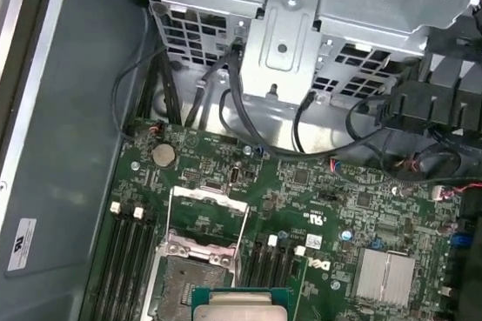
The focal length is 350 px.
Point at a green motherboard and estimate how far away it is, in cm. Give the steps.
Location: (358, 251)
Edge pixels: (97, 240), (440, 306)
Size in pixels = √((440 - 97)² + (306 - 240)²) = 349 px
Actual size ≈ 30.4 cm
Depth = focal length × actual size / size in pixels = 350 × 30.4 / 349 = 30.5 cm
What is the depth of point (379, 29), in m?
0.23
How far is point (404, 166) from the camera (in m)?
0.30
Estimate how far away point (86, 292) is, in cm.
30.0
